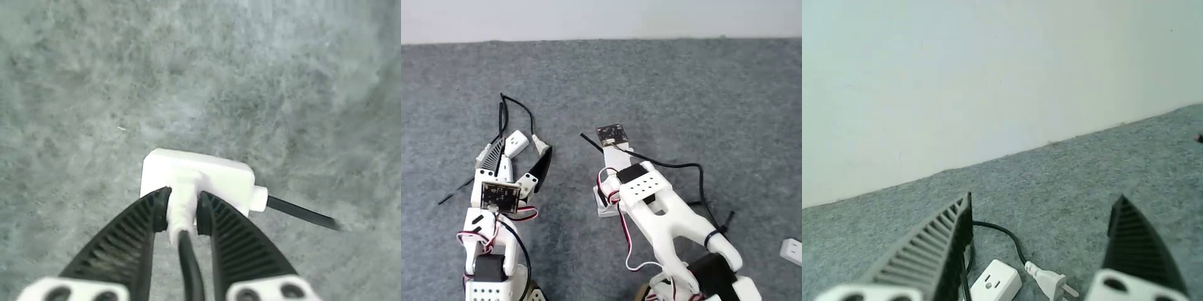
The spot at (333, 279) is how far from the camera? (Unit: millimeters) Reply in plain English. About 146 millimetres.
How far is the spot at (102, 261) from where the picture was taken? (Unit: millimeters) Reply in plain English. Looks like 84 millimetres.
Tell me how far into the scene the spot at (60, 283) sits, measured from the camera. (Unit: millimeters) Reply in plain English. Depth: 72 millimetres.
